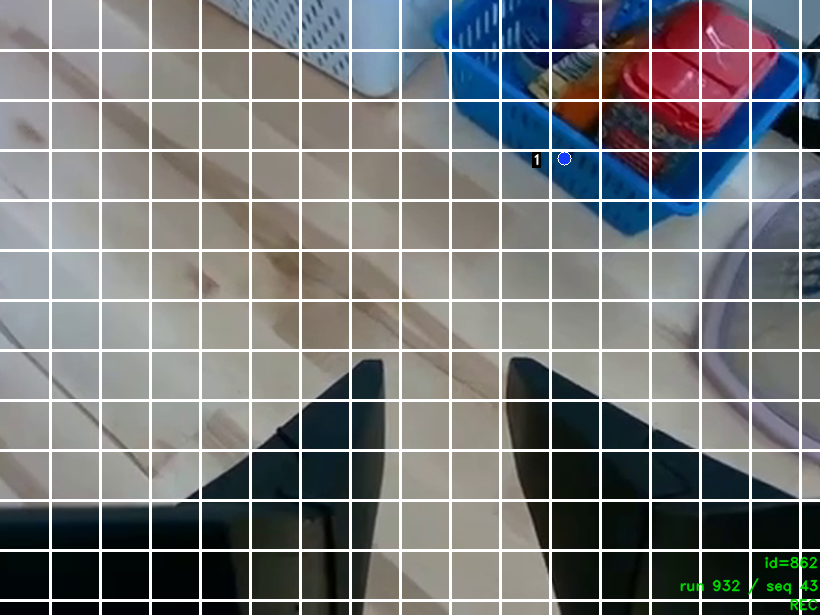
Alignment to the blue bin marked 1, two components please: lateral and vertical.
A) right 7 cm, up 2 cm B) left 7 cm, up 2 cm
A
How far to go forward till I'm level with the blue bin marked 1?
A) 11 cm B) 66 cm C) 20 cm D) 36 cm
C
